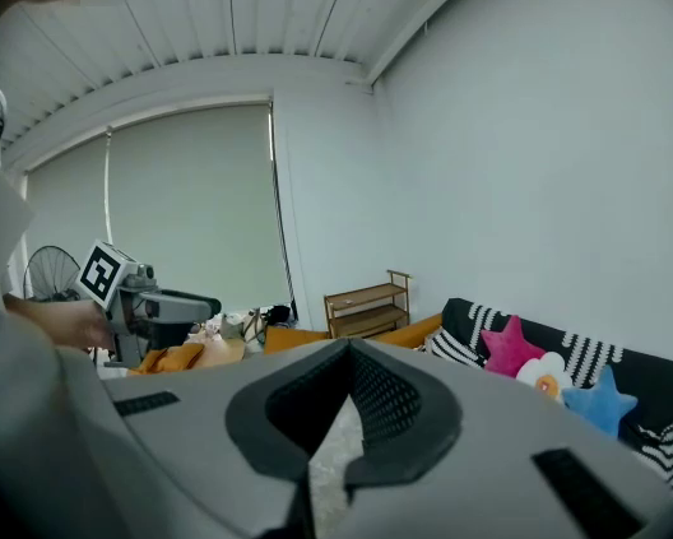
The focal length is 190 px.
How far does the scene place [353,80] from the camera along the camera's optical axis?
1432 millimetres

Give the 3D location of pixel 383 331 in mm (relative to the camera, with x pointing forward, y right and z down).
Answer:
(1786, 437, 606)

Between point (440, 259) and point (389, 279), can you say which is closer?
point (440, 259)

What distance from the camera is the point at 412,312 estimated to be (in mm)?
1708

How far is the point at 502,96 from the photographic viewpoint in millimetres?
569

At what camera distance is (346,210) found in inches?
64.80

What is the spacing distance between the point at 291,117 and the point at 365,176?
2.853 feet

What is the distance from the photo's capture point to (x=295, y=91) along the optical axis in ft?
4.45

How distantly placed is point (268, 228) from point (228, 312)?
0.84 m

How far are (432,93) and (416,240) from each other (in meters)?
1.20

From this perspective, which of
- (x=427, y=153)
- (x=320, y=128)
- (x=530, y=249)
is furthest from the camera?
(x=320, y=128)

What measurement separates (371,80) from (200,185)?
1959 mm

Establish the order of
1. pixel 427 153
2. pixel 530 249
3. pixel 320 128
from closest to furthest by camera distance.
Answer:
pixel 530 249
pixel 427 153
pixel 320 128

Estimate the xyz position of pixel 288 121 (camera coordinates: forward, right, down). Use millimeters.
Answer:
(1405, -452, -1290)

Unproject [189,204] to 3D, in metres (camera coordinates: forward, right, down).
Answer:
(1.417, -1.293, -0.529)

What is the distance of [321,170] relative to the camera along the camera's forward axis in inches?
60.81

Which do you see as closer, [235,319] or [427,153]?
[427,153]

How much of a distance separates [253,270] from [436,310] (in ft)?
5.24

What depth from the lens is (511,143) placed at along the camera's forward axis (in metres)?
0.64

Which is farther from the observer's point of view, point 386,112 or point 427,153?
point 386,112

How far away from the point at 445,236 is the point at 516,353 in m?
0.88

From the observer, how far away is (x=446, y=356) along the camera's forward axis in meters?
1.07

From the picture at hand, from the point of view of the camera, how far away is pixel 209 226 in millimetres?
1494
